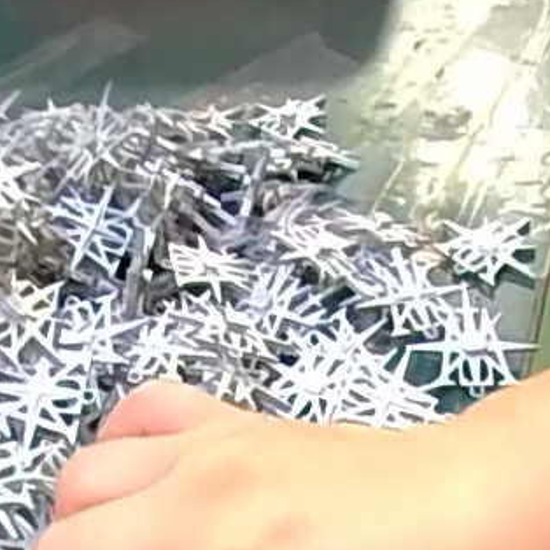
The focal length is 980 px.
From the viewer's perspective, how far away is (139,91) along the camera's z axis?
0.483 metres

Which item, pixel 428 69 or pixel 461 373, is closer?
pixel 461 373

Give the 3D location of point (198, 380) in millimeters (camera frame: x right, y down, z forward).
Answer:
(-24, 33, 311)

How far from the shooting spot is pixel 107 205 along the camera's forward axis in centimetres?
34.7

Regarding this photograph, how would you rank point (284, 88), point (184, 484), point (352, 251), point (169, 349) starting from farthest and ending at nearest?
point (284, 88)
point (352, 251)
point (169, 349)
point (184, 484)

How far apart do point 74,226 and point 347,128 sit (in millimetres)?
160

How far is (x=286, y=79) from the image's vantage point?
0.487m

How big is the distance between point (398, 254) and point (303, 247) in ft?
0.116

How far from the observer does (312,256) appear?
0.355 metres

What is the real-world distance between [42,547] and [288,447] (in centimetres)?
5.8

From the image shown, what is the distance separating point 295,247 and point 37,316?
10.1 cm

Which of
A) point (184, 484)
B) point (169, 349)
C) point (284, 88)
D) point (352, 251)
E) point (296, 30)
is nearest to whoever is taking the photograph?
point (184, 484)

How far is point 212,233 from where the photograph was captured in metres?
0.382

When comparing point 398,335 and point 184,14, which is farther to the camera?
point 184,14

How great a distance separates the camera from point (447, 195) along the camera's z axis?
404mm

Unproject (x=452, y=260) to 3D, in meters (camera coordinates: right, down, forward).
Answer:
(0.067, -0.006, 0.375)

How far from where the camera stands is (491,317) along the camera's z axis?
34.4 cm

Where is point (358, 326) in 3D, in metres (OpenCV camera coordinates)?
(0.029, 0.018, 0.348)

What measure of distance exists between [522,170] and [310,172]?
9.0cm

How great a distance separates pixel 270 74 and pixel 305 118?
5.0cm

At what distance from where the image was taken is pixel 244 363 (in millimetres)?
320

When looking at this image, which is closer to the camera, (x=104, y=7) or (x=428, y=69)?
(x=428, y=69)

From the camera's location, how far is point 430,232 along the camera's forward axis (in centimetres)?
38.9
